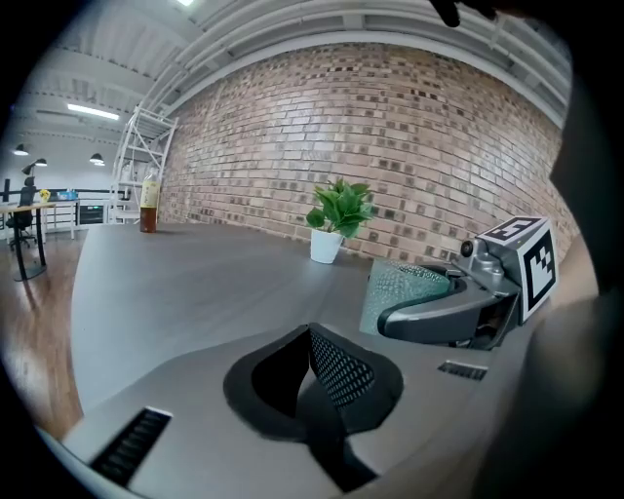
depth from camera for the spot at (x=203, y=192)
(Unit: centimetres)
102.9
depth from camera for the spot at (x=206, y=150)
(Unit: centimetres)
98.9
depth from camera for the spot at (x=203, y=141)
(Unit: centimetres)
99.8
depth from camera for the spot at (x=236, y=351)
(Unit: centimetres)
11.0
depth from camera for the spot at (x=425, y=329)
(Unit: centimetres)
7.7
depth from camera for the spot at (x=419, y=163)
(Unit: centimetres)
56.0
